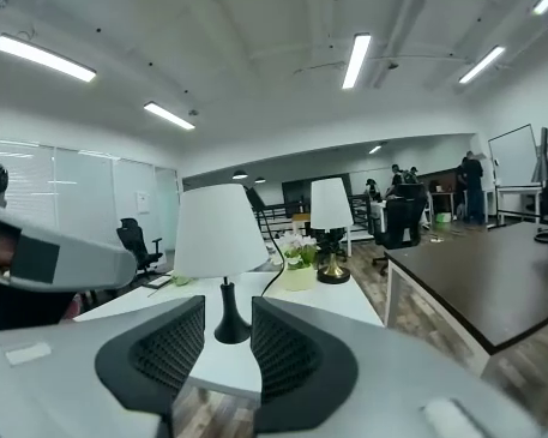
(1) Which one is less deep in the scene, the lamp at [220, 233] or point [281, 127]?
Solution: The lamp at [220, 233] is closest.
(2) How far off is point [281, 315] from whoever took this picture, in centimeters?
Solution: Point [281, 315] sits about 8.3 centimeters away.
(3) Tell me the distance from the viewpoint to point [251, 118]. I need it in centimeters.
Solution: Roughly 391.3 centimeters.
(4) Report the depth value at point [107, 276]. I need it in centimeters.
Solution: Estimated at 7.2 centimeters.
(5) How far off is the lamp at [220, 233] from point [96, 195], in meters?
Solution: It comes to 3.322 meters.
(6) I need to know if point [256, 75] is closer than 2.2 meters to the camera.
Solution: No.
